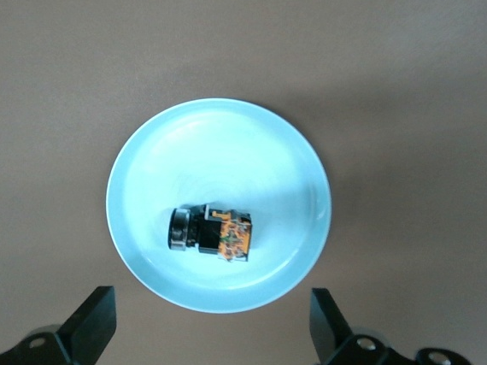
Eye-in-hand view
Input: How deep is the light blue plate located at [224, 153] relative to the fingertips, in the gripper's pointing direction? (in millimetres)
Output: 122 millimetres
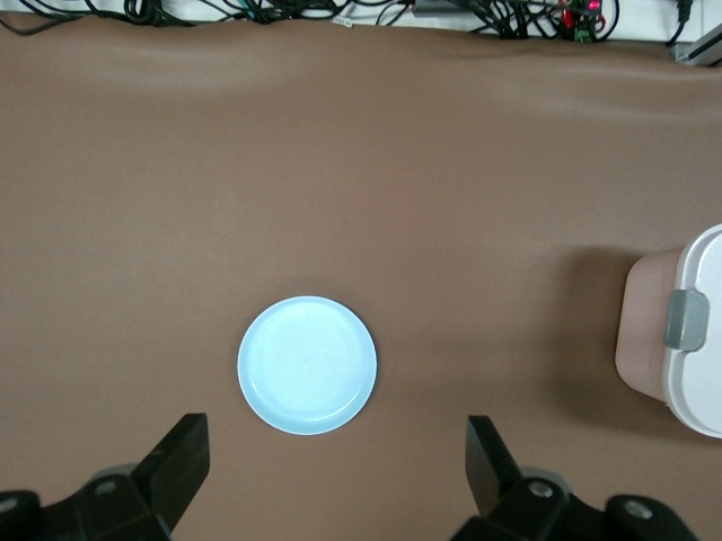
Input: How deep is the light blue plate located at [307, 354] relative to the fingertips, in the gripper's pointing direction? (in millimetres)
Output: 431 millimetres
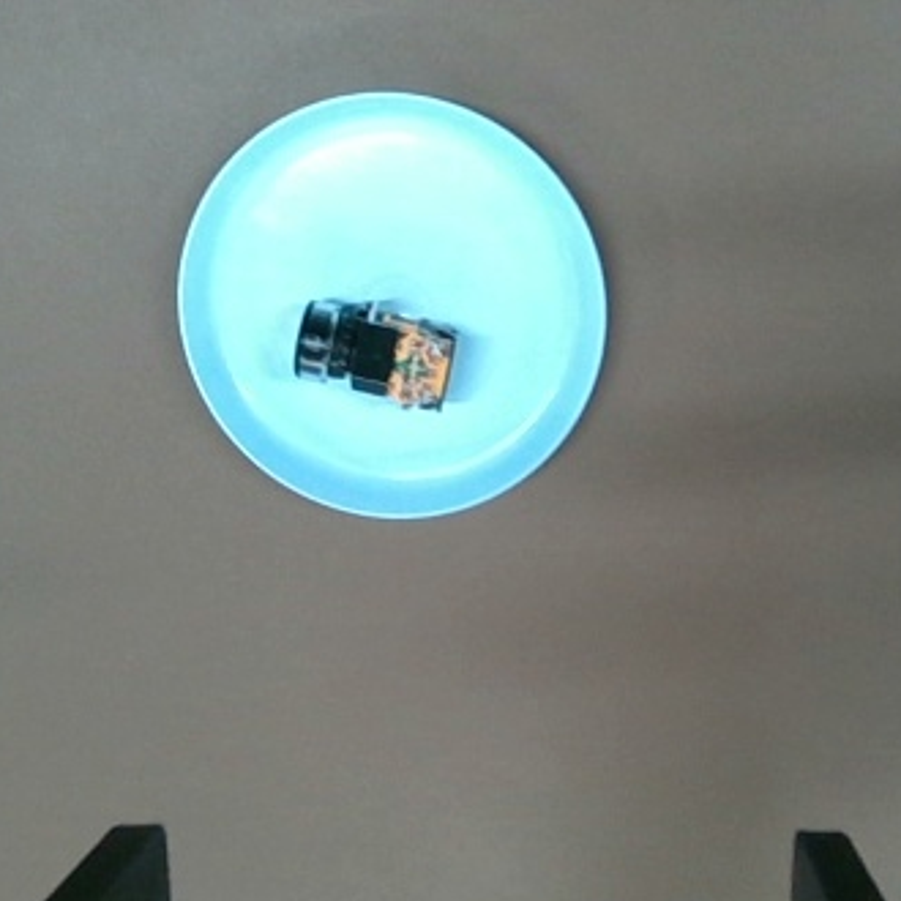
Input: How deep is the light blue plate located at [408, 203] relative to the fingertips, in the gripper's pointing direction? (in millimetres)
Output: 311 millimetres
